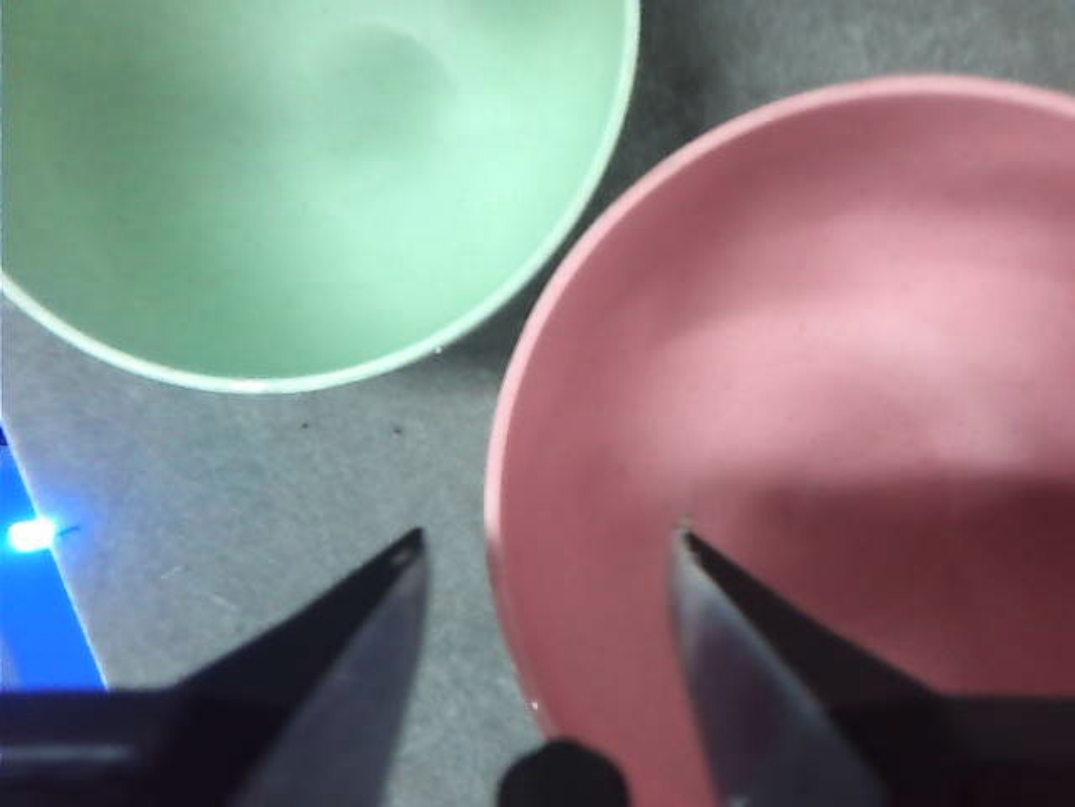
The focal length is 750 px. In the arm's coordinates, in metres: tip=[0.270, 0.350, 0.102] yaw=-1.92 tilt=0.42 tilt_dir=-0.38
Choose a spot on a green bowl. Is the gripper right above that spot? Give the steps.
Green bowl: at (271, 194)
Spot straight below the gripper: (548, 537)
Error right in the picture ~ -0.077 m
Error up in the picture ~ 0.086 m
Picture right, in the arm's axes = (cos(yaw), sin(yaw)) = (cos(-1.92), sin(-1.92)) = (-0.342, -0.940)
Picture up, in the arm's axes = (-sin(yaw), cos(yaw)) = (0.940, -0.342)
Move = error right * picture right + error up * picture up = -0.077 * (-0.342, -0.940) + 0.086 * (0.940, -0.342) = (0.107, 0.043) m
Goal = tip + move = (0.270, 0.350) + (0.107, 0.043) = (0.377, 0.393) m
Distance to move = sqrt(0.107**2 + 0.043**2) = 0.115 m
Lined up (within 0.02 m)? 0.115 >= 0.02, so no
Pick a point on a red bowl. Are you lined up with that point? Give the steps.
Red bowl: at (803, 345)
Spot straight below the gripper: (548, 537)
Error right in the picture ~ 0.069 m
Error up in the picture ~ 0.045 m
Picture right, in the arm's axes = (cos(yaw), sin(yaw)) = (cos(-1.92), sin(-1.92)) = (-0.342, -0.940)
Picture up, in the arm's axes = (-sin(yaw), cos(yaw)) = (0.940, -0.342)
Move = error right * picture right + error up * picture up = 0.069 * (-0.342, -0.940) + 0.045 * (0.940, -0.342) = (0.019, -0.080) m
Goal = tip + move = (0.270, 0.350) + (0.019, -0.080) = (0.289, 0.270) m
Distance to move = sqrt(0.019**2 + (-0.080)**2) = 0.082 m
Lined up (within 0.02 m)? 0.082 >= 0.02, so no
